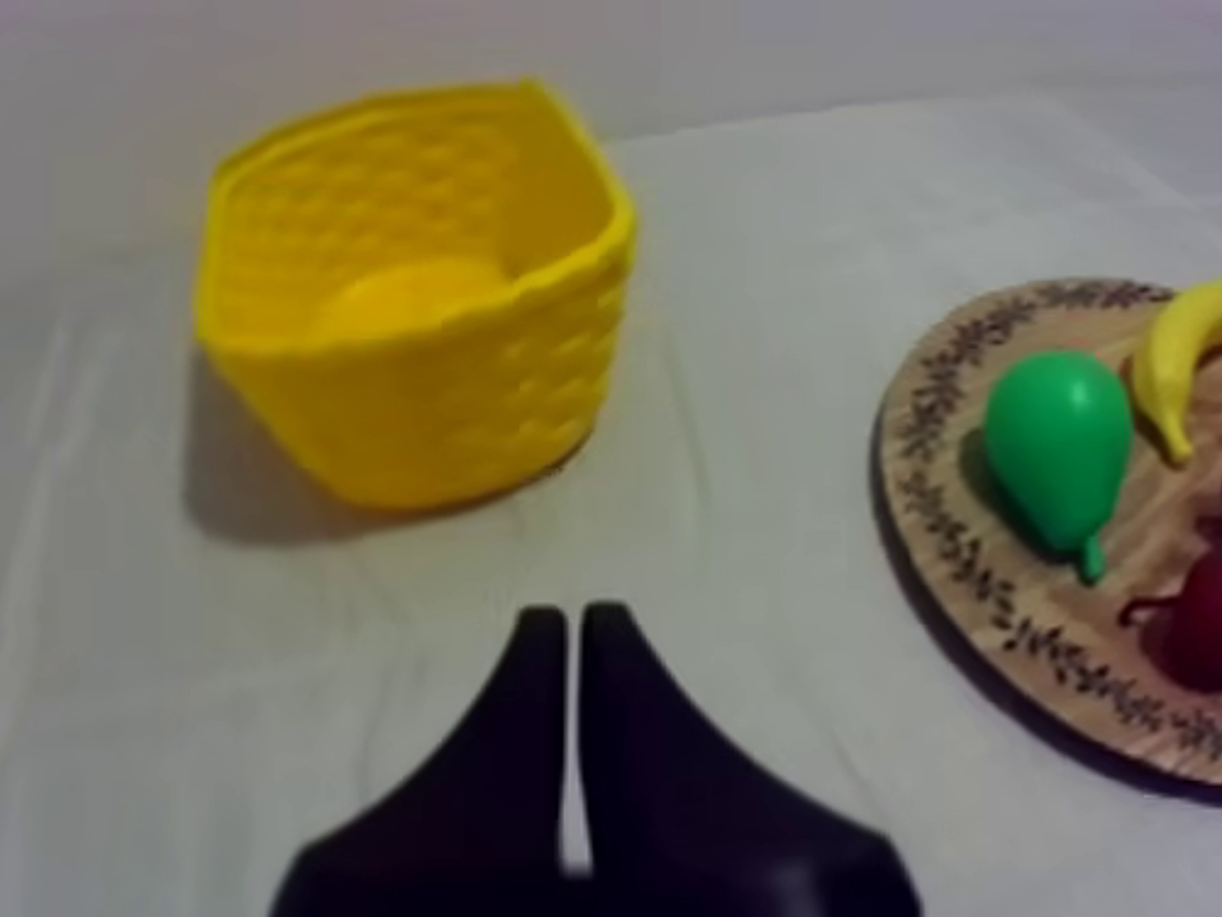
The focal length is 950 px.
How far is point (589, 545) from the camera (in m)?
0.419
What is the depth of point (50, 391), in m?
0.568
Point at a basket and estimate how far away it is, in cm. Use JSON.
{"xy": [418, 257], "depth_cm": 56.9}
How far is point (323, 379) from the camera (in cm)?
36.0
